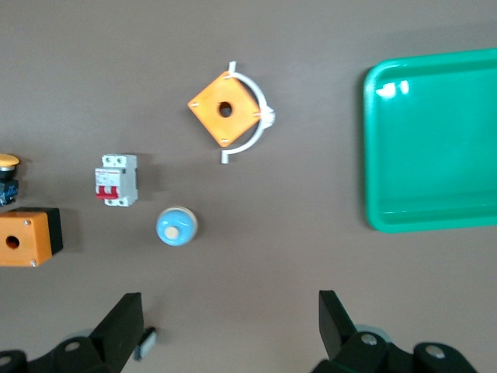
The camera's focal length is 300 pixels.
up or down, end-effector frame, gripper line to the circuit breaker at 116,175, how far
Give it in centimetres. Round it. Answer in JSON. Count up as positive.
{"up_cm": 5}
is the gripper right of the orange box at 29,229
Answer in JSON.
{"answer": true}
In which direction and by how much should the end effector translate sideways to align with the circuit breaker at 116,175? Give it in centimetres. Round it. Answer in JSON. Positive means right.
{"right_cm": -18}
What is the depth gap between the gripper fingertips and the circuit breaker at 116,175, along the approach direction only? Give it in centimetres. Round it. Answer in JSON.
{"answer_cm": 28}
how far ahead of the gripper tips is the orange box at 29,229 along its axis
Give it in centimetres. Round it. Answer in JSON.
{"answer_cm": 29}
